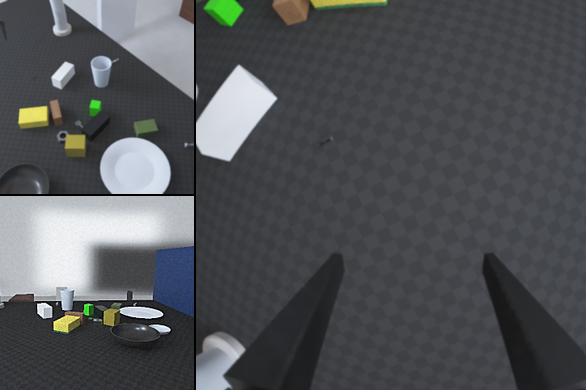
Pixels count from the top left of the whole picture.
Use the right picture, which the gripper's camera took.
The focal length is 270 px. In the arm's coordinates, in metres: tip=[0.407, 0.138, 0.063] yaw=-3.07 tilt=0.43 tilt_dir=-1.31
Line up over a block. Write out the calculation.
Block: pixel (231, 114)
Going straight down, the gripper lands at: (426, 233)
Offset right in the image ≈ -0.212 m
Offset up in the image ≈ 0.122 m
Image right, in the arm's axes = (cos(yaw), sin(yaw)) = (cos(-3.07), sin(-3.07)) = (-0.997, -0.072)
Image up, in the arm's axes = (-sin(yaw), cos(yaw)) = (0.072, -0.997)
Move = offset right · image right + offset up · image up = -0.212 · (-0.997, -0.072) + 0.122 · (0.072, -0.997) = (0.220, -0.106) m
Target = tip + move = (0.407, 0.138) + (0.220, -0.106) = (0.627, 0.032) m
Length of the move = √(0.220² + (-0.106)²) = 0.244 m
Lined up before moving (within 0.02 m)? 0.244 ≥ 0.02, so no
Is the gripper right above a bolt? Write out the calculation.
Bolt: pixel (330, 139)
Going straight down, the gripper lands at: (426, 233)
Offset right in the image ≈ -0.101 m
Offset up in the image ≈ 0.096 m
Image right, in the arm's axes = (cos(yaw), sin(yaw)) = (cos(-3.07), sin(-3.07)) = (-0.997, -0.072)
Image up, in the arm's axes = (-sin(yaw), cos(yaw)) = (0.072, -0.997)
Move = offset right · image right + offset up · image up = -0.101 · (-0.997, -0.072) + 0.096 · (0.072, -0.997) = (0.108, -0.088) m
Target = tip + move = (0.407, 0.138) + (0.108, -0.088) = (0.515, 0.050) m
Length of the move = √(0.108² + (-0.088)²) = 0.139 m
Lined up (within 0.02 m)? 0.139 ≥ 0.02, so no
